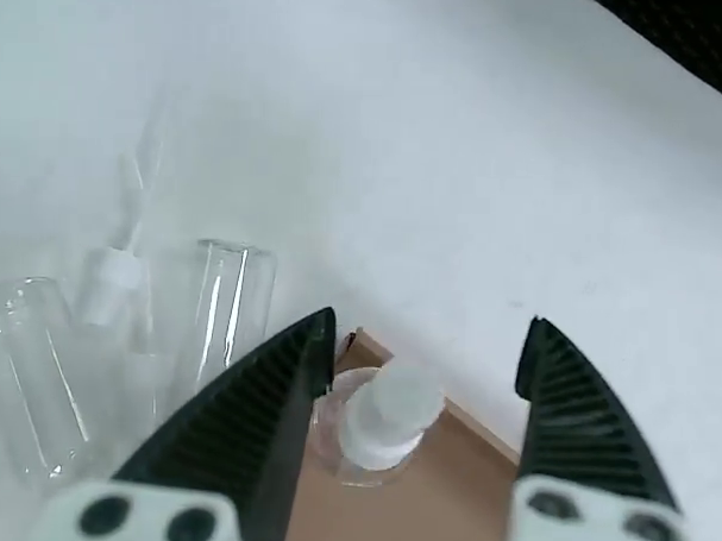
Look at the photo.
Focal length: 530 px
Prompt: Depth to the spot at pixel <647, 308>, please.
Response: It's about 12.2 inches away.

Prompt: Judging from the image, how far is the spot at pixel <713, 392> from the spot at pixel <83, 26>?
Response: Straight line: 17.4 inches.

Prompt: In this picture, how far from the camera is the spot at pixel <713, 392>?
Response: Close to 11.8 inches.

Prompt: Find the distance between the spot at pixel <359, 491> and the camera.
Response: Looks like 10.6 inches.

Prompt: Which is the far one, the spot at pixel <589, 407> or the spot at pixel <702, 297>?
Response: The spot at pixel <702, 297>, by depth.

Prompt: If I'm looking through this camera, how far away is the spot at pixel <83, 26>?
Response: Approximately 13.8 inches.

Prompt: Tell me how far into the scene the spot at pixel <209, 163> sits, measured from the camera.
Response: It's about 12.8 inches away.

